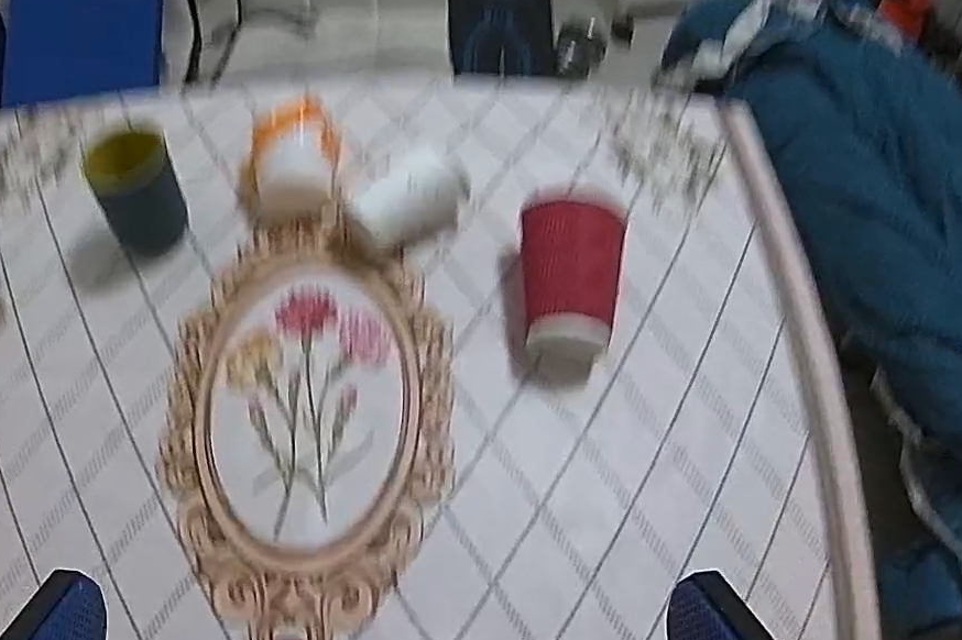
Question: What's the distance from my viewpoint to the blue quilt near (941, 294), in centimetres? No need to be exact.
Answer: 91 cm

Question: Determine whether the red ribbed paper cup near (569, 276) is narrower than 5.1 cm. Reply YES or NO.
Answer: NO

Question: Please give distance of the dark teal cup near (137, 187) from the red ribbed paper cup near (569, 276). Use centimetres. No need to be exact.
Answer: 32 cm

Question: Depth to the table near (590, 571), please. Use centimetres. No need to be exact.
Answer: 44 cm

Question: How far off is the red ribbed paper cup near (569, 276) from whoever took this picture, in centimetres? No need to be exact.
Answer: 47 cm

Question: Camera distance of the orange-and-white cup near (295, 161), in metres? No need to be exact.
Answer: 0.52 m

